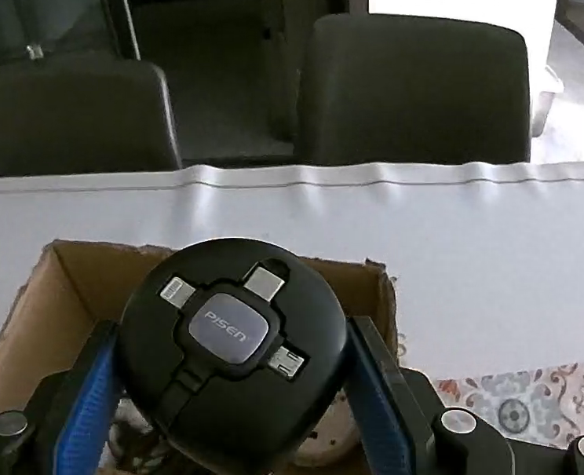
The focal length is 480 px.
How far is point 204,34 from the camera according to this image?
2.593m

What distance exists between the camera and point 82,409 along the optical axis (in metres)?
0.081

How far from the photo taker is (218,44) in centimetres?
247.2

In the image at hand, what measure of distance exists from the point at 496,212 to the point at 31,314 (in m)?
0.487

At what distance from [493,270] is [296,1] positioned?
4.093 ft

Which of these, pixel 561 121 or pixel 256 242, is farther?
pixel 561 121

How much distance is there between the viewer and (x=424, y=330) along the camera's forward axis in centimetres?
43.3

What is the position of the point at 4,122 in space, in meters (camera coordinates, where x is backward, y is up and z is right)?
(-0.625, 0.172, -0.433)

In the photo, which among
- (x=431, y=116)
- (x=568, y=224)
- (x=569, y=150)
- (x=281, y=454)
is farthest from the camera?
(x=569, y=150)

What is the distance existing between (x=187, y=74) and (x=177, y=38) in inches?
20.27

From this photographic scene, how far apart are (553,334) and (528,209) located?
17.6 centimetres

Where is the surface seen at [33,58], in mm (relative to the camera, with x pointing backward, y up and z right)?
(-1436, 624, -896)

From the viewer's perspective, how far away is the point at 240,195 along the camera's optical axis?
57.1 centimetres

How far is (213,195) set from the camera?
572 millimetres

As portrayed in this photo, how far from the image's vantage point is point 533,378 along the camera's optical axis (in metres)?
0.387

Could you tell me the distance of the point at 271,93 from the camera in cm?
167.6

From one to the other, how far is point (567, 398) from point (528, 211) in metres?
0.241

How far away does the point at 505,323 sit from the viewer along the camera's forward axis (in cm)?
43.0

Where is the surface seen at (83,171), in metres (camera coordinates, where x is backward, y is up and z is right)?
(-0.642, 0.093, -0.297)

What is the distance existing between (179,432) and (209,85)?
2207 mm

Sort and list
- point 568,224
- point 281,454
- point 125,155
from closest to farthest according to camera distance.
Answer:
point 281,454, point 568,224, point 125,155

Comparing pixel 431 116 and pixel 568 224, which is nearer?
pixel 568 224

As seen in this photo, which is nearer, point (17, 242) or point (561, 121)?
point (17, 242)
